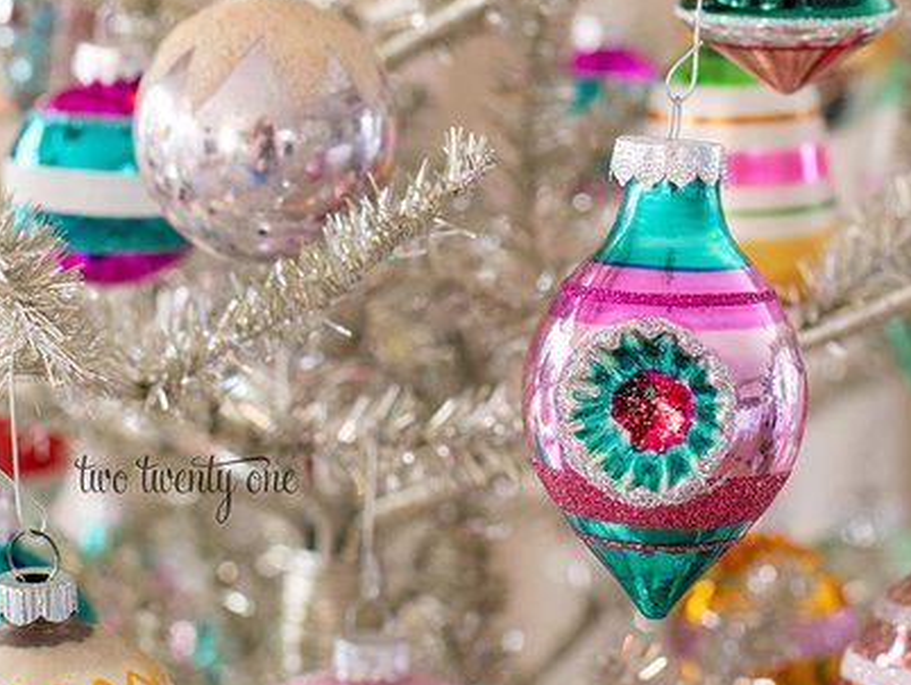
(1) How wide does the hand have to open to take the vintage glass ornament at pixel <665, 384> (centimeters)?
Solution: It's about 5.3 centimeters across.
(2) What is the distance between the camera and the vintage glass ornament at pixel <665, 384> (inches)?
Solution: 31.1 inches from the camera.
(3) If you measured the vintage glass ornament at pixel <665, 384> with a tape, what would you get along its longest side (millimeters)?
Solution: Roughly 90 millimeters at its longest.
